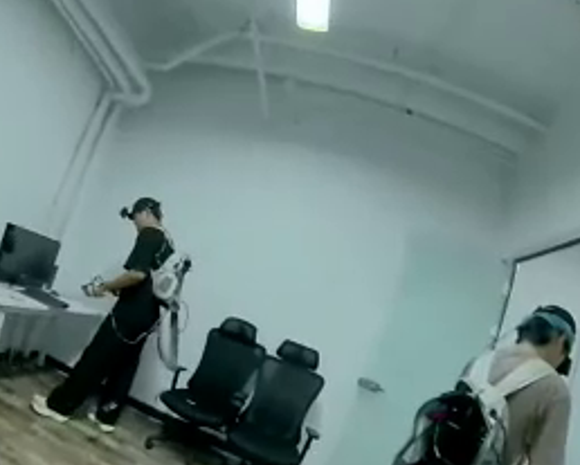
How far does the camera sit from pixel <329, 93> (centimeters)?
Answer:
340.4 centimeters or so.
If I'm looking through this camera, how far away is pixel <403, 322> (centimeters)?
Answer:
Maybe 276.2 centimeters.
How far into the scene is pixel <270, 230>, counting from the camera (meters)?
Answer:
2.961 meters from the camera.
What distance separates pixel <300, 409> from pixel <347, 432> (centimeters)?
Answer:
Somewhere around 52.6 centimeters.
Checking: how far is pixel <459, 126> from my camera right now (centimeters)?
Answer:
The depth is 311.4 centimeters.
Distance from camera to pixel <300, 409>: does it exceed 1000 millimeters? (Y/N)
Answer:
Y
